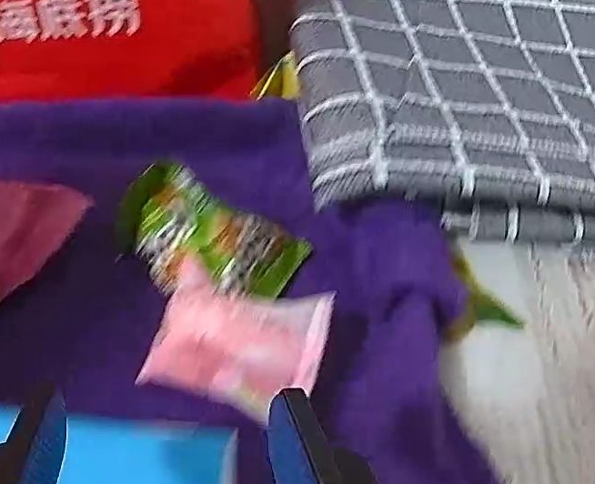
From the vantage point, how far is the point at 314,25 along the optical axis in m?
0.316

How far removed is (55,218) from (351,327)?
0.147m

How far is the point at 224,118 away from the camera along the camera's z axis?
31.6 centimetres

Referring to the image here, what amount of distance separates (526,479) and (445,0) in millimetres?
297

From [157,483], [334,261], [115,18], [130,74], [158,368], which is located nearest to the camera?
[157,483]

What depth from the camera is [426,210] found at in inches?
10.41

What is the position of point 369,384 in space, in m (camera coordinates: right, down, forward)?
(0.029, 0.053, 0.207)

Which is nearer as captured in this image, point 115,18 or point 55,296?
point 55,296

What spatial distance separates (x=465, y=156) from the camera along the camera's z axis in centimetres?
26.2

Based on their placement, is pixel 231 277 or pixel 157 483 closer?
pixel 157 483

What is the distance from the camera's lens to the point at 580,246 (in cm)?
29.2

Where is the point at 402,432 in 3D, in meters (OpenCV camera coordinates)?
(0.038, 0.064, 0.183)

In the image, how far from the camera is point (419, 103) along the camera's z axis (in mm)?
282

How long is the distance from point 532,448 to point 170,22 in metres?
0.282

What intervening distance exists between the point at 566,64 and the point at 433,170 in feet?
0.568

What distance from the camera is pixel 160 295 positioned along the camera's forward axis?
25.2 cm

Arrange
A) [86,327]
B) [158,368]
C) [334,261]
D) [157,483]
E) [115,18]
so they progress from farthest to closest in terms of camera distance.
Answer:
[115,18] → [334,261] → [86,327] → [158,368] → [157,483]

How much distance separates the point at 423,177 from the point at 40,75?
0.776 ft

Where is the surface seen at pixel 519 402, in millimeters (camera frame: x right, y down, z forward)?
(101, 68, 229)

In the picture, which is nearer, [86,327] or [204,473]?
[204,473]

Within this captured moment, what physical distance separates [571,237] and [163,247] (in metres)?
0.217

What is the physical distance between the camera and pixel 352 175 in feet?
0.830

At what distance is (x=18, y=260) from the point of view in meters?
0.236
